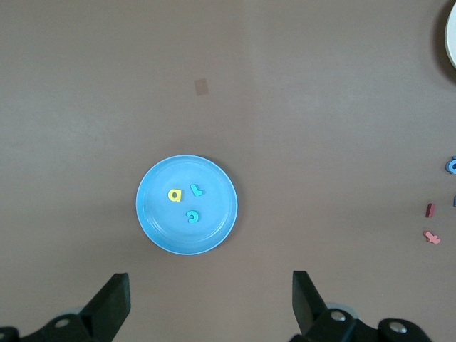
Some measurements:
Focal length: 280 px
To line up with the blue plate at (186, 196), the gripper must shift left.
